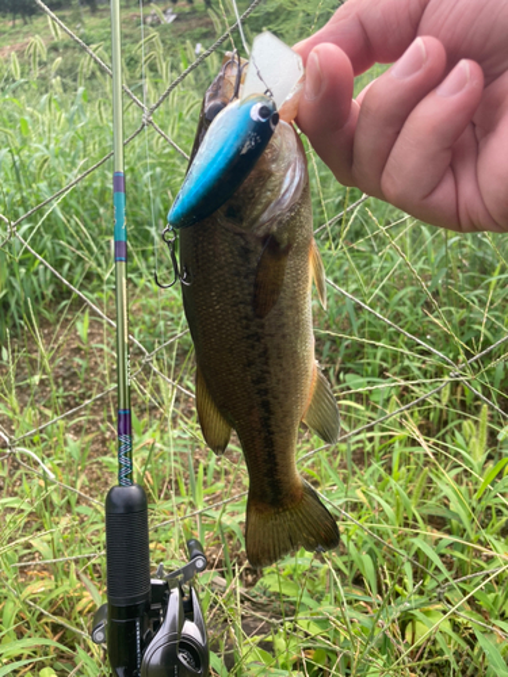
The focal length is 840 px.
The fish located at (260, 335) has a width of 53 millimetres.
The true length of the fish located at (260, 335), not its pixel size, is 229 millimetres.
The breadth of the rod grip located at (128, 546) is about 21 millimetres.
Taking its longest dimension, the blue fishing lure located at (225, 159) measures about 60 millimetres.
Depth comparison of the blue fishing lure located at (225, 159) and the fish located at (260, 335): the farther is the fish.
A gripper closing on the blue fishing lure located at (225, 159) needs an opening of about 21 millimetres.
